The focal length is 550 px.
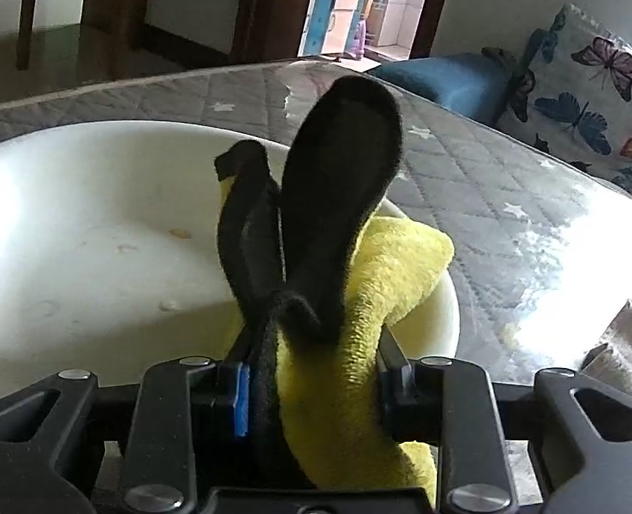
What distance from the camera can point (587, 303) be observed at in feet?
1.057

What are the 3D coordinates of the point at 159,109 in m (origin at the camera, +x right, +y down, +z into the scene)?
(-0.127, -0.118, 0.428)

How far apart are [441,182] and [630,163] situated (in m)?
1.305

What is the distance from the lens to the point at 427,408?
9.7cm

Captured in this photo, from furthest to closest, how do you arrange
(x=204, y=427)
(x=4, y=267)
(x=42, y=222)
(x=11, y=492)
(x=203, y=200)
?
(x=203, y=200) → (x=42, y=222) → (x=4, y=267) → (x=204, y=427) → (x=11, y=492)

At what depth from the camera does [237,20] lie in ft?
7.738

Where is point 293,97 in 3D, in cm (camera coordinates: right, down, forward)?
(-2.2, -15.3, 52.3)

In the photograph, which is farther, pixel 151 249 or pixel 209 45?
pixel 209 45

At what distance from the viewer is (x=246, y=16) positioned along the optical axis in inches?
91.63

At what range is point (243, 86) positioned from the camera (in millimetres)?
520

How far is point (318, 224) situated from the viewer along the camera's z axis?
13.6cm

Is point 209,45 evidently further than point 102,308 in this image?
Yes

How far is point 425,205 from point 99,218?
22.0cm

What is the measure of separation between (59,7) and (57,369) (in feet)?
12.535

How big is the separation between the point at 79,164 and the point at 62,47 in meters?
2.825

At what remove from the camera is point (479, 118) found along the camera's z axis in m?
1.482

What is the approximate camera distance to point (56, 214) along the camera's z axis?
260mm

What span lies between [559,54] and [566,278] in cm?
140.2

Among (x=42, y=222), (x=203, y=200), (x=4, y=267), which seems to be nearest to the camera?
(x=4, y=267)

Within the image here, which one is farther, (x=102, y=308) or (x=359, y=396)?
(x=102, y=308)

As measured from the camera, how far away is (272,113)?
0.473 metres

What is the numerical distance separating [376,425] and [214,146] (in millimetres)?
231

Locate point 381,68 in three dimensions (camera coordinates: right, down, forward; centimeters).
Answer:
(15.5, -44.1, 125.9)
